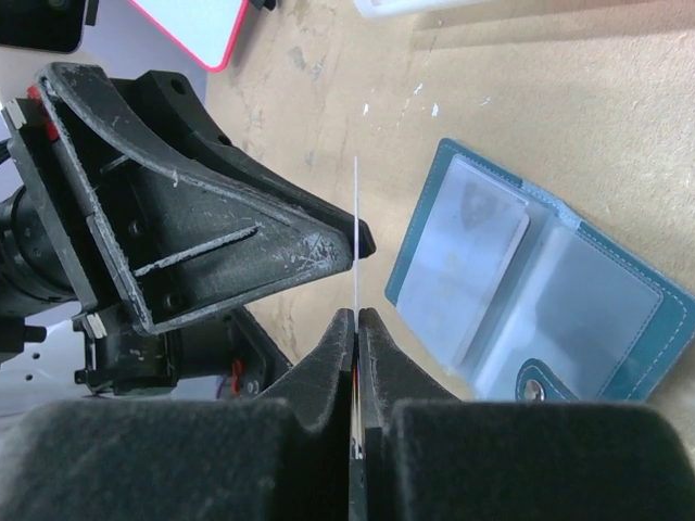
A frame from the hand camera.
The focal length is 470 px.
depth reading for point [184, 464]: 0.031 metres
camera range to point [411, 121]: 0.283 metres
range to point [394, 132]: 0.296 metres
point [376, 373] vs point [682, 92] nearer camera: point [376, 373]
